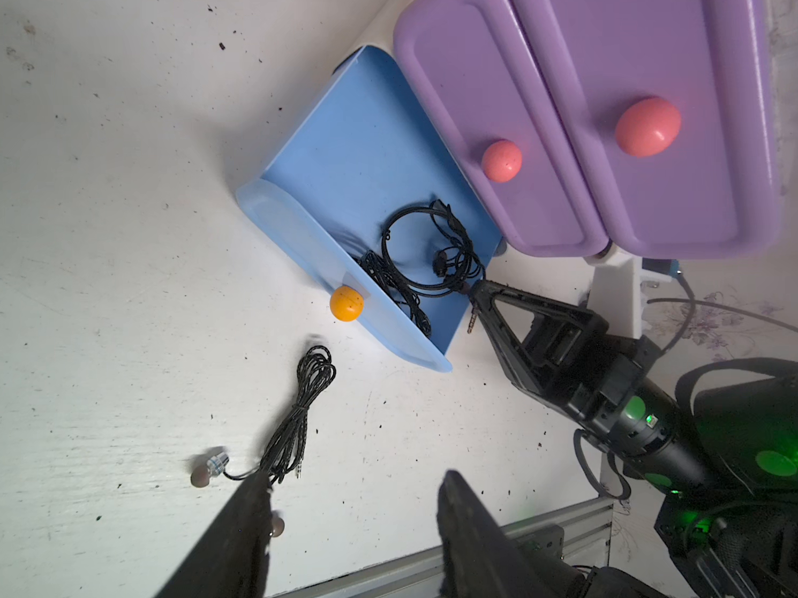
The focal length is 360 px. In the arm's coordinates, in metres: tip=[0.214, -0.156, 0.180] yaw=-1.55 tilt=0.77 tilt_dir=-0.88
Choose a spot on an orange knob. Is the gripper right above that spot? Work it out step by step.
Orange knob: at (346, 302)
Spot straight below the gripper: (195, 364)
Gap right in the picture ≈ 0.078 m
Gap up in the picture ≈ 0.036 m
Picture right, in the arm's axes = (cos(yaw), sin(yaw)) = (cos(-1.55), sin(-1.55)) = (0.021, -1.000)
Picture up, in the arm's axes = (-sin(yaw), cos(yaw)) = (1.000, 0.021)
Move = gap right · picture right + gap up · picture up = 0.078 · (0.021, -1.000) + 0.036 · (1.000, 0.021) = (0.038, -0.077) m
New position = tip + move = (0.214, -0.156) + (0.038, -0.077) = (0.252, -0.233) m
Distance to move = √(0.038² + (-0.077)²) = 0.086 m
Lined up (within 0.02 m)? 0.086 ≥ 0.02, so no
